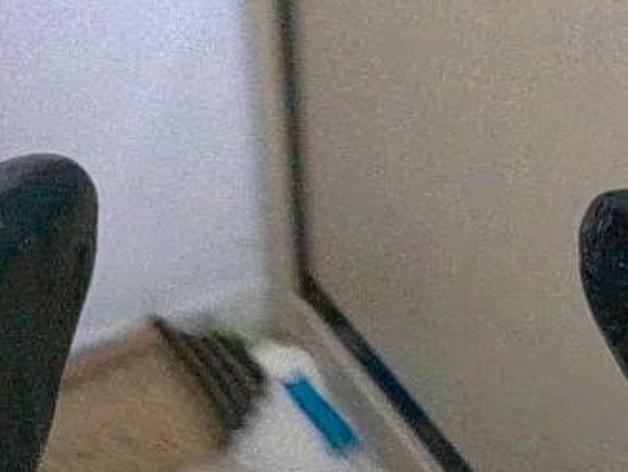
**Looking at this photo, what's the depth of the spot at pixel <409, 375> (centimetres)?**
92

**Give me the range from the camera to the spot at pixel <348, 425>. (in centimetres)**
105

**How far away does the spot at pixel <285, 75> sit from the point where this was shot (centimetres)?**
96

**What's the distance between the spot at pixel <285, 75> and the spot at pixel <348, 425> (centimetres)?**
46

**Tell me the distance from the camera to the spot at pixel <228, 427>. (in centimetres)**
103

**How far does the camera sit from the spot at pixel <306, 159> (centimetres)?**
100

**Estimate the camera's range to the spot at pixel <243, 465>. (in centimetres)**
101

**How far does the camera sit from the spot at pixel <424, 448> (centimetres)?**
92

